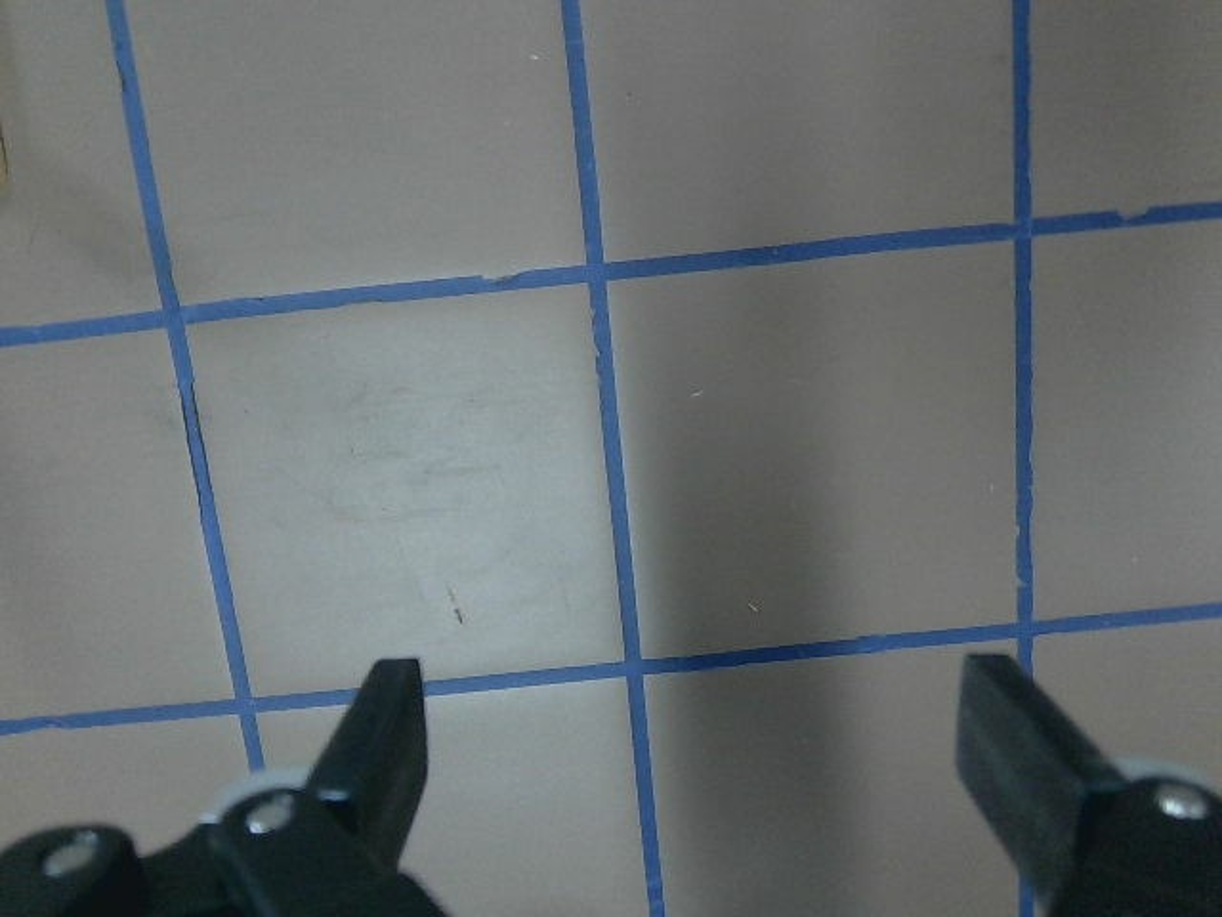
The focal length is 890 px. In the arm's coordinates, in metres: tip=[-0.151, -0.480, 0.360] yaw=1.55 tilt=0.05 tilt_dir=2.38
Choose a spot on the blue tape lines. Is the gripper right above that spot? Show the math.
Blue tape lines: pixel (615, 476)
Where the gripper would land: (641, 415)
Error right in the image ≈ -0.016 m
Error up in the image ≈ -0.036 m
Image right, in the arm's axes = (cos(yaw), sin(yaw)) = (cos(1.55), sin(1.55)) = (0.021, 1.000)
Image up, in the arm's axes = (-sin(yaw), cos(yaw)) = (-1.000, 0.021)
Move = error right × image right + error up × image up = -0.016 × (0.021, 1.000) + (-0.036) × (-1.000, 0.021) = (0.036, -0.017) m
New position = tip + move = (-0.151, -0.480) + (0.036, -0.017) = (-0.115, -0.497) m
Distance to move = √(0.036² + (-0.017)²) = 0.040 m
Lined up (within 0.02 m)? 0.040 ≥ 0.02, so no
